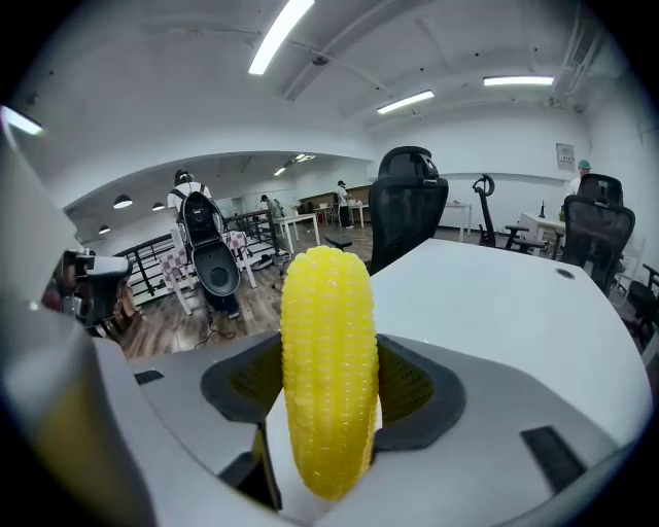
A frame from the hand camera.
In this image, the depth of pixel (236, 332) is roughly 47.2 inches.
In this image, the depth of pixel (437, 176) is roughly 21.1 inches.
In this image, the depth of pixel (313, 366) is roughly 3.3 inches.
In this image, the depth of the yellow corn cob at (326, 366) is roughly 3.3 inches.
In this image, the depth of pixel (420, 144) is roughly 123.4 inches.
